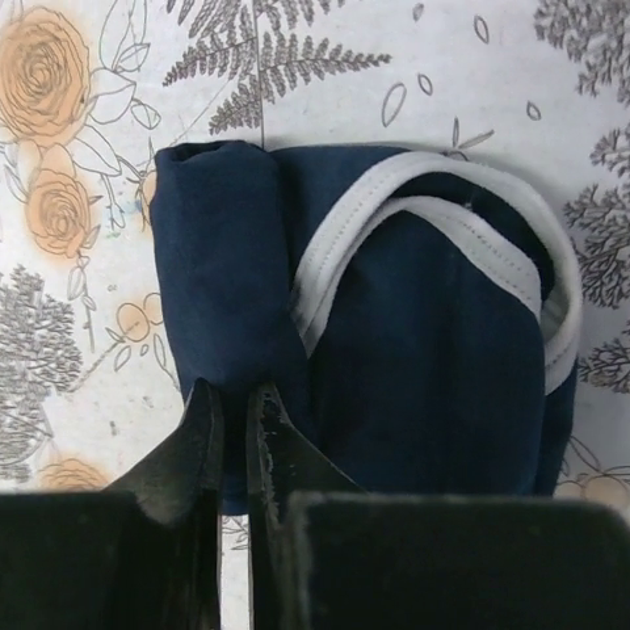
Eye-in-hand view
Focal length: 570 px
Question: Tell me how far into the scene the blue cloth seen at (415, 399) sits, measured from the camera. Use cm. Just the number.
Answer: 13.4

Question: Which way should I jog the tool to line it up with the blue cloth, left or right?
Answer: right

